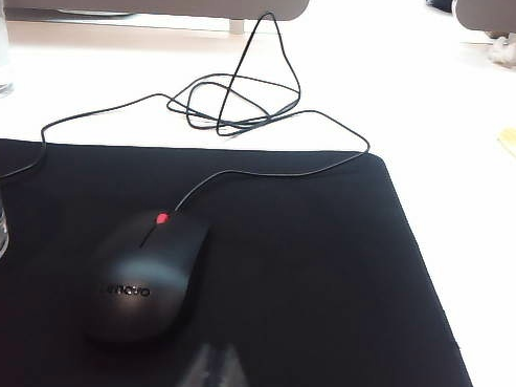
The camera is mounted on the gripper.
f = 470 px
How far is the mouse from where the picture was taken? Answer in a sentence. The mouse has a depth from the camera of 25.5 centimeters.
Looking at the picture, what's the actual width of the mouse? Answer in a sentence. The mouse is approximately 5.8 centimeters in width.
